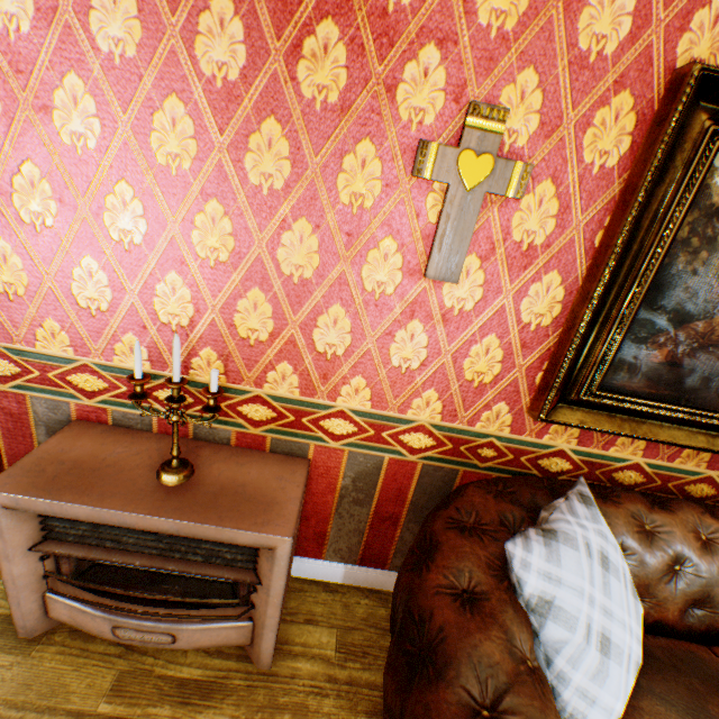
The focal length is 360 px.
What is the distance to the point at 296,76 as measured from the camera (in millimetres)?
1278

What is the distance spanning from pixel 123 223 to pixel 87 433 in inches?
40.2

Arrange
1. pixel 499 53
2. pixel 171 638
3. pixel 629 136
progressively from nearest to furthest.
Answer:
1. pixel 499 53
2. pixel 629 136
3. pixel 171 638

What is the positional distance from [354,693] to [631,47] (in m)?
2.91

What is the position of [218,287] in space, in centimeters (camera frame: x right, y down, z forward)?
(-61, -32, 157)

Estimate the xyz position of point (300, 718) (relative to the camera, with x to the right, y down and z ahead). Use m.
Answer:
(-0.27, 1.63, 1.63)

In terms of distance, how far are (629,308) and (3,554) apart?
2.81 m

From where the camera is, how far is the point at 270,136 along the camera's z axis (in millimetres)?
1349

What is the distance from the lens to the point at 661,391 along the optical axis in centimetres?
170

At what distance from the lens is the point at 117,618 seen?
1.62 metres

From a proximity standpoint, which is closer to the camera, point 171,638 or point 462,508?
point 462,508

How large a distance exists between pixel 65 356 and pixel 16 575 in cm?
96

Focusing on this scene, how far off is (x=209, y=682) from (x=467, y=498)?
149 centimetres

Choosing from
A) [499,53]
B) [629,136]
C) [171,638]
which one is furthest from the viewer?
[171,638]

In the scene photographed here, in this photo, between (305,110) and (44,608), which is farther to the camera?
(44,608)

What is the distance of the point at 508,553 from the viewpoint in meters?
1.22

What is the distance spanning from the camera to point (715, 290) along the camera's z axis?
4.96 feet

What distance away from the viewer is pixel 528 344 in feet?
5.40

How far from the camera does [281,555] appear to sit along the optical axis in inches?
57.9

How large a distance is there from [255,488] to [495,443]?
1.20 m

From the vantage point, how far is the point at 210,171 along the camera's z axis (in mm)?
1396

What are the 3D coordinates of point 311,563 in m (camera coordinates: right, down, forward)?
(-0.29, 1.24, 2.19)
